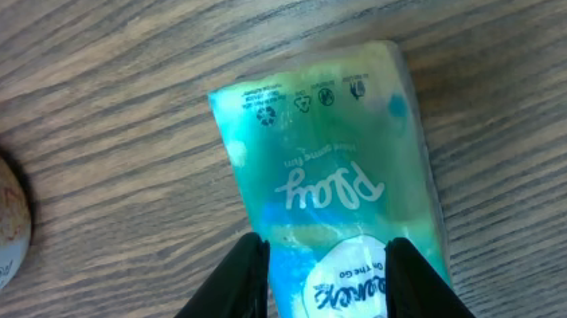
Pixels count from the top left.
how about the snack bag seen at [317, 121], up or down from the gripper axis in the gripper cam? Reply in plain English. Up, toward the snack bag seen at [317, 121].
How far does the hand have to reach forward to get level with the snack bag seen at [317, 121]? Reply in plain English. That'd be 1.2 cm.
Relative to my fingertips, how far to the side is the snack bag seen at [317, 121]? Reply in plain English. For the snack bag seen at [317, 121]: 0.4 cm to the left.
